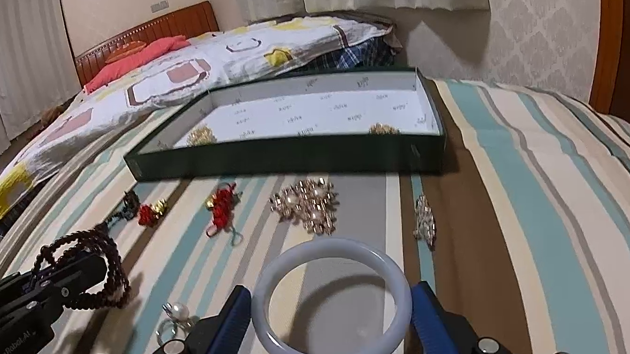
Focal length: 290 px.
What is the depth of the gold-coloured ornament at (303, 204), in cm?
21.8
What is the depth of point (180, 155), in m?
0.244
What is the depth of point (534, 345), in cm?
10.5
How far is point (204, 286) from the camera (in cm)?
16.3
